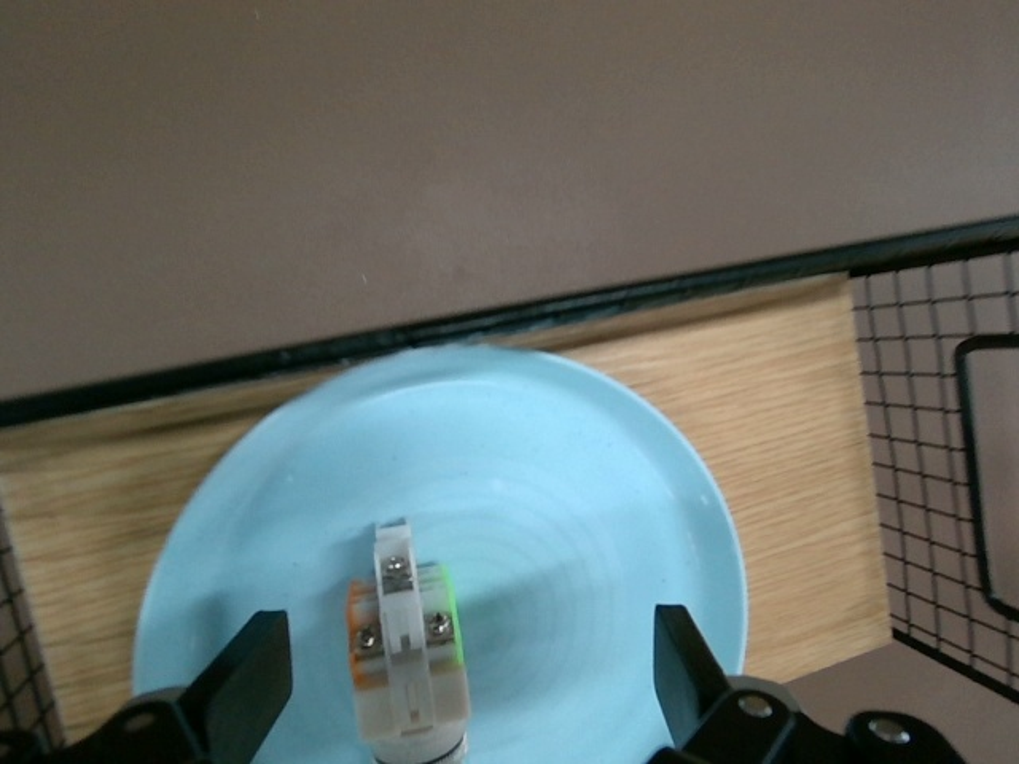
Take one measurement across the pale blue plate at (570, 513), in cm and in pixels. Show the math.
Real size ≈ 18.1 cm
Opposite edges: (161, 555), (739, 555)
Apparent size = 739 - 161 = 578 px
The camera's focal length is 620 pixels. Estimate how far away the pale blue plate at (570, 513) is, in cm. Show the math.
Depth = focal length * real size / apparent size = 620 * 18.1 / 578 = 19.4 cm
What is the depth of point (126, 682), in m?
0.181
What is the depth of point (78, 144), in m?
0.309
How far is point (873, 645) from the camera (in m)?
0.248
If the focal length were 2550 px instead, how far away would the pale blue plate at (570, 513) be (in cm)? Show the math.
Depth = focal length * real size / apparent size = 2550 * 18.1 / 578 = 79.9 cm
